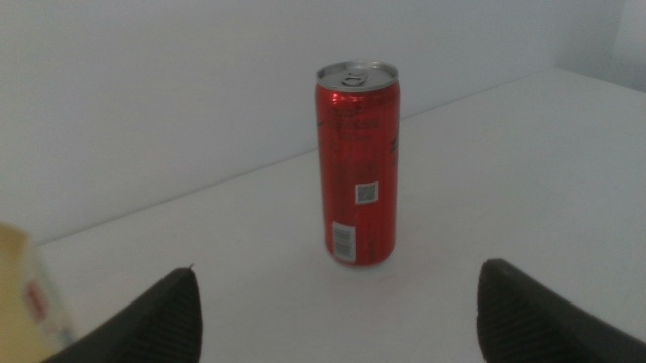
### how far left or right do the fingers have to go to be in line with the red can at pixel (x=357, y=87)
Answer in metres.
Right: 0.017 metres.

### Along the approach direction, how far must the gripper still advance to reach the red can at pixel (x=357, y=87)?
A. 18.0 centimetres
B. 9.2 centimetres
A

